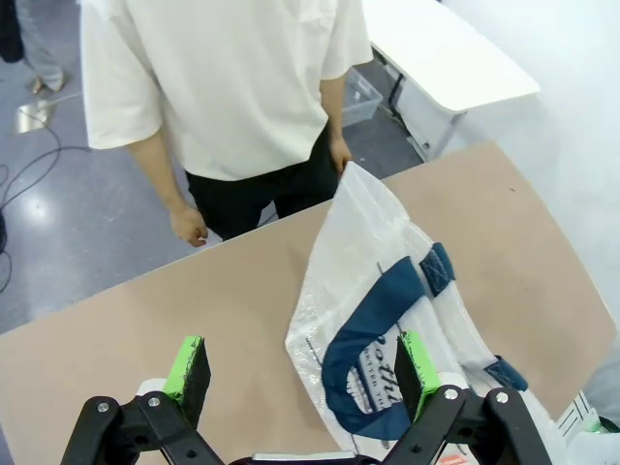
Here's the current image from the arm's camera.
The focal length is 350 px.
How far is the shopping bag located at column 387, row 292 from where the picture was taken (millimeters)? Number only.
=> 297
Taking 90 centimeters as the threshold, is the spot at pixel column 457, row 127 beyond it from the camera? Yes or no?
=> yes
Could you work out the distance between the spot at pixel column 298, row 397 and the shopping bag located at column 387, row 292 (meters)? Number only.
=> 0.262
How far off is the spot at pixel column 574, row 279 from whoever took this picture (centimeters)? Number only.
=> 62.6
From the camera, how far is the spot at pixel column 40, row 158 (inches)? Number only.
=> 63.2
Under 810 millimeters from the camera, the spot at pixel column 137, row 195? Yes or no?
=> no
